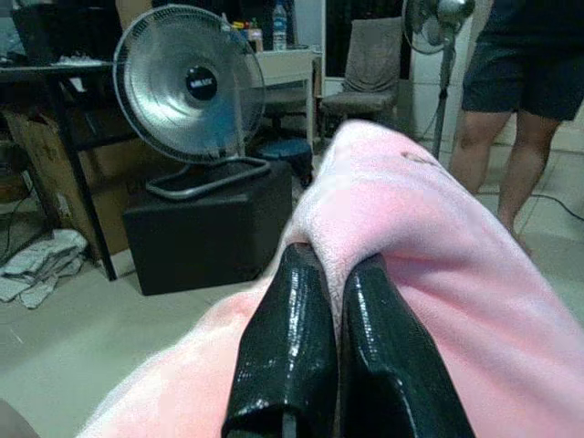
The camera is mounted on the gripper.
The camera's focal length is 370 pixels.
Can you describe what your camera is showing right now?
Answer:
My black gripper fingers are holding a soft pink cloth in a tiled room. Behind it, a round-grilled fan sits on a dark box, with a desk, a chair and another fan further back. Someone in dark shorts is standing on the right, and some light-coloured cloth lies on the floor at the left.
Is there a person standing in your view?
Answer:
Yes, someone wearing dark shorts is standing on the right.
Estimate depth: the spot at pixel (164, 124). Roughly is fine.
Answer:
40 inches.
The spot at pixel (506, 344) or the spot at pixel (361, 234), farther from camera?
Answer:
The spot at pixel (506, 344).
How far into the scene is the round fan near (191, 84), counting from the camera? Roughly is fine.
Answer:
41 inches.
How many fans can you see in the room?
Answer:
Two fans.
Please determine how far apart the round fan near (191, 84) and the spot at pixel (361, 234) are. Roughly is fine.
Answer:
42 inches.
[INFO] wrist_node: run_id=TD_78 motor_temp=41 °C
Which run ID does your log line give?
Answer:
The run ID in the log line is TD_78.
